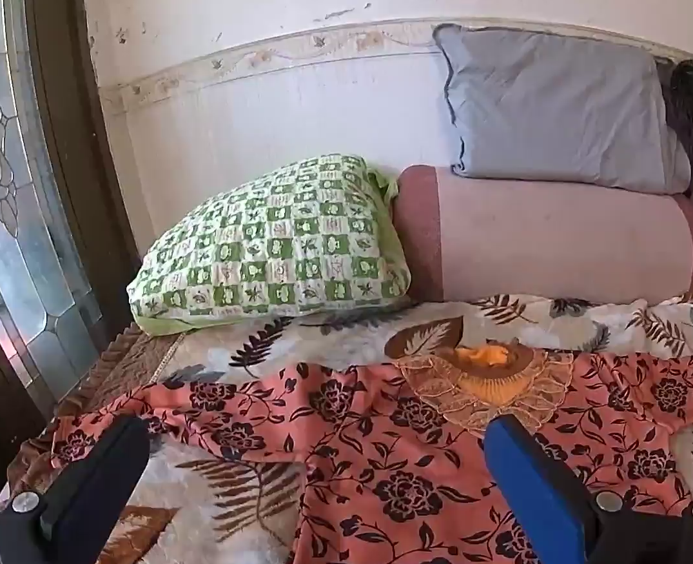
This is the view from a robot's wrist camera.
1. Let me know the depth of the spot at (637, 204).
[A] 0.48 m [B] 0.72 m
[B] 0.72 m
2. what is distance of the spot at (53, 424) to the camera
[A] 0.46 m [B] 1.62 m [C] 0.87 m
[A] 0.46 m
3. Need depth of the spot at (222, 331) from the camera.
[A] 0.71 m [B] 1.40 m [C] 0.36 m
[A] 0.71 m
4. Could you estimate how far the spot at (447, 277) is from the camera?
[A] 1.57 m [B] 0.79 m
[B] 0.79 m
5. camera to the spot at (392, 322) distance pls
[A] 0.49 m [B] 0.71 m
[B] 0.71 m
